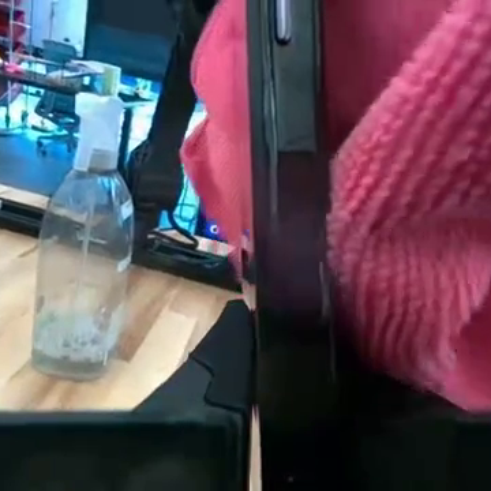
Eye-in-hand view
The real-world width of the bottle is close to 7.7 cm.
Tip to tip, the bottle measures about 25.1 cm.
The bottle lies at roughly 36.8 cm from the camera.
